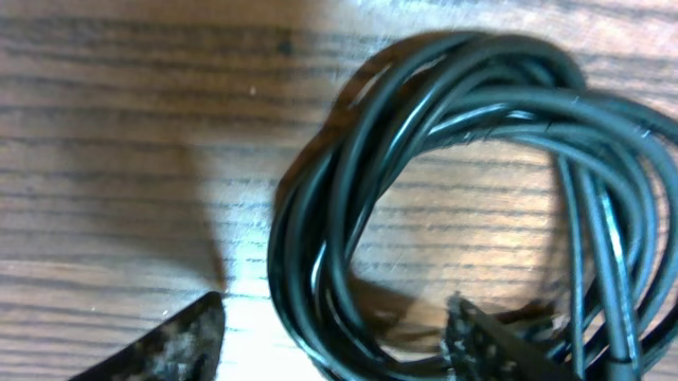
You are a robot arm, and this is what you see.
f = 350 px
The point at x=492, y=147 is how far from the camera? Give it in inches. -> That's 3.6 in.
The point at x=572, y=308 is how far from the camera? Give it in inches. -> That's 4.5 in.
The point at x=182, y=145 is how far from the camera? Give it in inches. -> That's 3.2 in.
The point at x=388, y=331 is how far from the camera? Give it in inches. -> That's 4.7 in.
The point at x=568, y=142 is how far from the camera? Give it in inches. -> That's 3.3 in.
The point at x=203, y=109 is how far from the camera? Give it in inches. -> That's 3.0 in.
